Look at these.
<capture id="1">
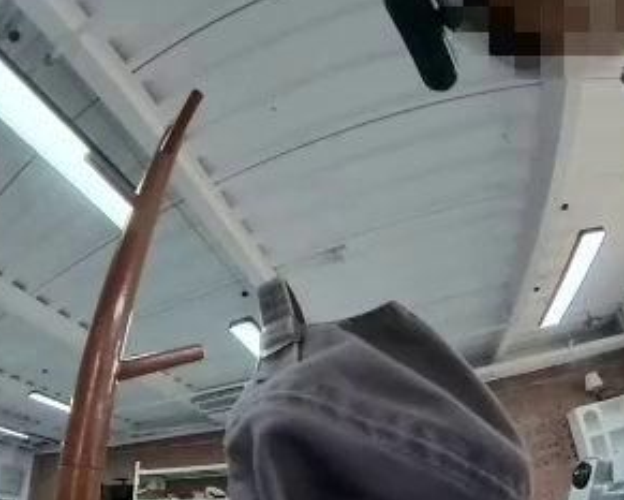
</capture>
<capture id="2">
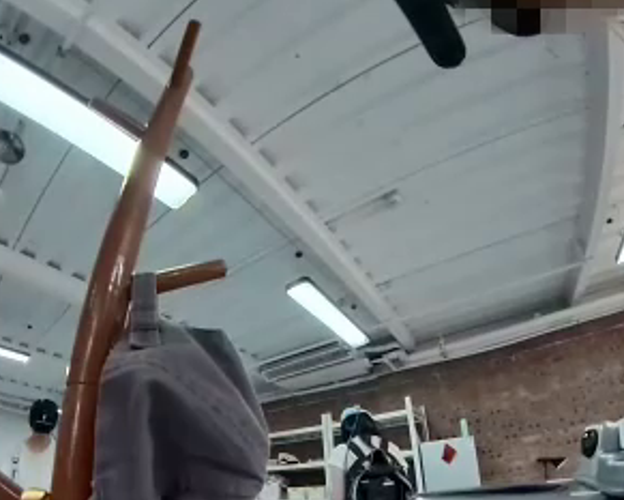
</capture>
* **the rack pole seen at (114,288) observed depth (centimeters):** 21
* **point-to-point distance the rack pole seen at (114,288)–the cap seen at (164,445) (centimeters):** 12
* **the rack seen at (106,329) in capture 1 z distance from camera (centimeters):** 23
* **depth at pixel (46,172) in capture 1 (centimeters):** 167
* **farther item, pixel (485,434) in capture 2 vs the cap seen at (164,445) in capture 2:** pixel (485,434) in capture 2
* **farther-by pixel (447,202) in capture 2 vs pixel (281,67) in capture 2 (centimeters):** 76
